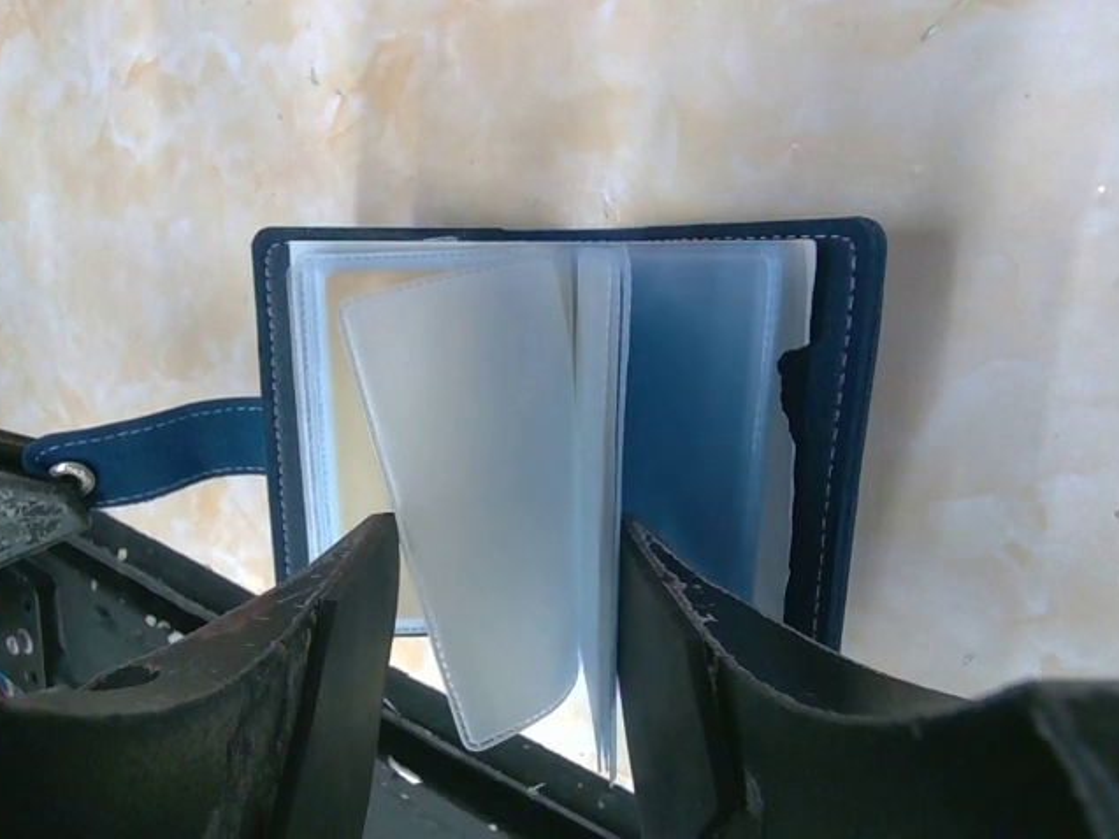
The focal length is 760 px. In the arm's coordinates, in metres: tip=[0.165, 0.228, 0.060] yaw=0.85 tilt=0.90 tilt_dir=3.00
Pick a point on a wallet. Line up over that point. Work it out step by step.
Wallet: pixel (534, 383)
Spot straight below the gripper: (527, 517)
Offset right in the image: about -0.001 m
Offset up in the image: about 0.027 m
Image right, in the arm's axes = (cos(yaw), sin(yaw)) = (cos(0.85), sin(0.85)) = (0.660, 0.751)
Image up, in the arm's axes = (-sin(yaw), cos(yaw)) = (-0.751, 0.660)
Move = offset right * image right + offset up * image up = -0.001 * (0.660, 0.751) + 0.027 * (-0.751, 0.660) = (-0.021, 0.017) m
New position = tip + move = (0.165, 0.228) + (-0.021, 0.017) = (0.144, 0.245) m
Distance to move = sqrt((-0.021)^2 + 0.017^2) = 0.027 m
Lined up before the move (within 0.02 m)? 0.027 >= 0.02, so no
